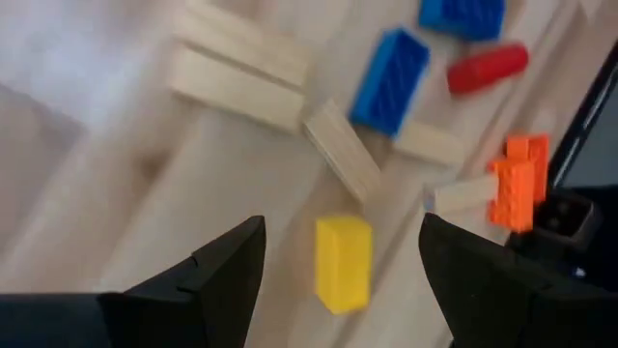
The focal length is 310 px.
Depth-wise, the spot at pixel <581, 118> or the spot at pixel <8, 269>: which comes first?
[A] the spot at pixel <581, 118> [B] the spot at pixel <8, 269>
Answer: B
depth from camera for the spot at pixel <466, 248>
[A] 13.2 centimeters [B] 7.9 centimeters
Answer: B
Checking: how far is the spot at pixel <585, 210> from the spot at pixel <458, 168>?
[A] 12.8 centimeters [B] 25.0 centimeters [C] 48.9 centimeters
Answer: A
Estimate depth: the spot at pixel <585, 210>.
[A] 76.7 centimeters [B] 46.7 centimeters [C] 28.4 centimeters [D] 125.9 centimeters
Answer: C
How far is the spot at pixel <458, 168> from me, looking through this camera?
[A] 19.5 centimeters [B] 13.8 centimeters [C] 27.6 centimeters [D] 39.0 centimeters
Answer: C
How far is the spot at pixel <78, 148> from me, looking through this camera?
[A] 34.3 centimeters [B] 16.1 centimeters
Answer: B
